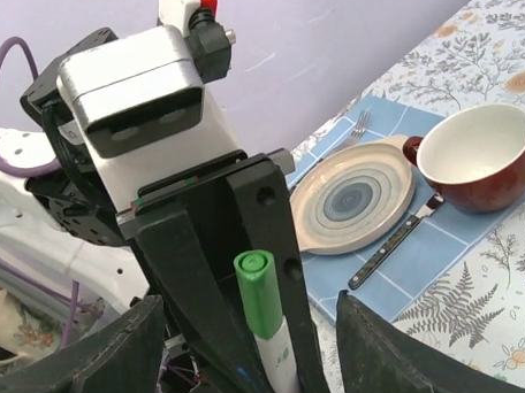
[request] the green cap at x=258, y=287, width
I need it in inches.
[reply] Around 0.5 inches.
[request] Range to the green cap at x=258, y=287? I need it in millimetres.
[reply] Around 138 millimetres.
